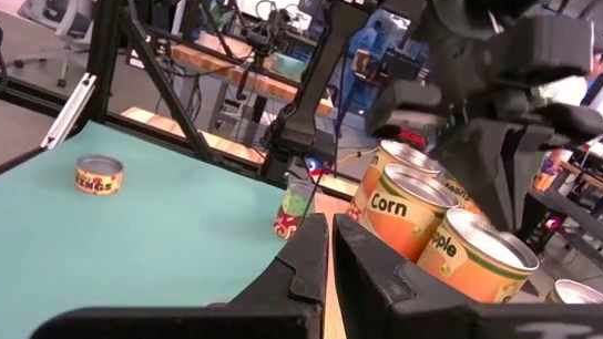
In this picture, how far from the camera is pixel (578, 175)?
Pixel (578, 175) appears at a camera distance of 11.0 feet.

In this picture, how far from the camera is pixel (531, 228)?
Pixel (531, 228) appears at a camera distance of 10.5 feet.

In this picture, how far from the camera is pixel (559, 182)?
Pixel (559, 182) appears at a camera distance of 11.6 feet.

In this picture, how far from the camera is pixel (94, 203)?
Pixel (94, 203) appears at a camera distance of 1.6 feet.

